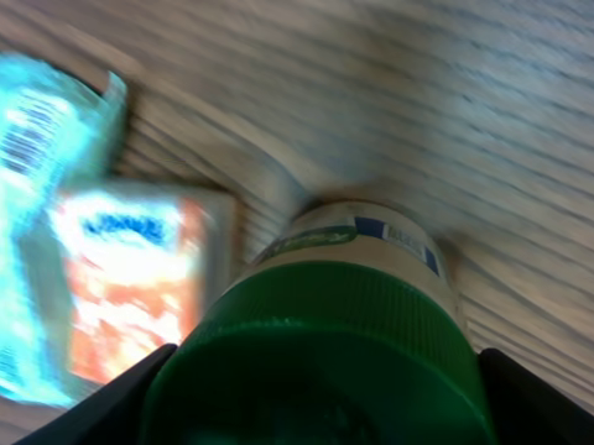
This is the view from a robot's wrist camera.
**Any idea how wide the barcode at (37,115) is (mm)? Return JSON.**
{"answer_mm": 14}

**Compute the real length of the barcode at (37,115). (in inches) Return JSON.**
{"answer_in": 1.0}

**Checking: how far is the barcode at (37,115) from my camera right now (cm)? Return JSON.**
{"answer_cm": 12.2}

